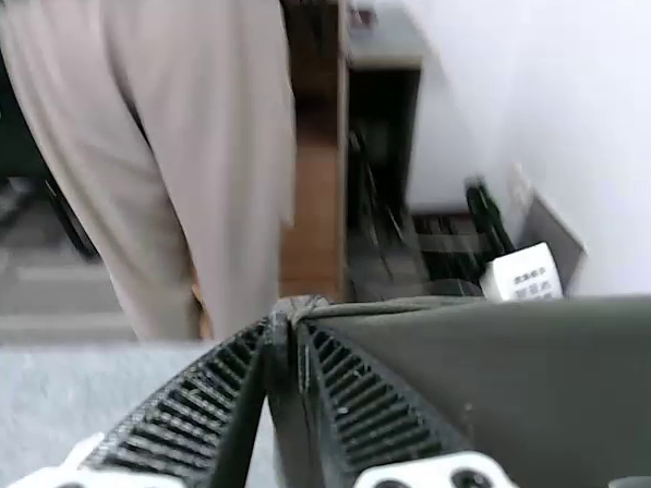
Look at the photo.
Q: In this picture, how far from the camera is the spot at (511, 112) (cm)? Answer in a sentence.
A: The range from the camera to the spot at (511, 112) is 134.1 centimeters.
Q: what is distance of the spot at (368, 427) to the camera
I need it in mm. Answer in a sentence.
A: From the viewpoint of this photo, the spot at (368, 427) is 89 millimeters away.
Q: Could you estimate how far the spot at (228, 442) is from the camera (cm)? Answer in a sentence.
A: Relative to the camera, the spot at (228, 442) sits at a depth of 8.7 centimeters.
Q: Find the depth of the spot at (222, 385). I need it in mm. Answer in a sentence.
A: From the viewpoint of this photo, the spot at (222, 385) is 101 millimeters away.
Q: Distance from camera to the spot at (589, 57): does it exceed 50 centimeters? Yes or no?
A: Yes
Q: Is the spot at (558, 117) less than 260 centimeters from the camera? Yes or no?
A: Yes
